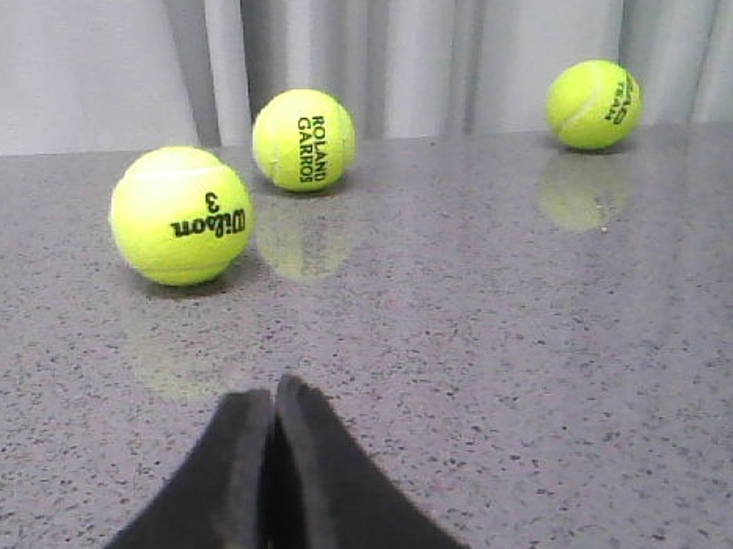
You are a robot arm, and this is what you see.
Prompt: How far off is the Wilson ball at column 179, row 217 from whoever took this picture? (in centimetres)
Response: 35 cm

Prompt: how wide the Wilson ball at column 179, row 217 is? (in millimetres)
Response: 68 mm

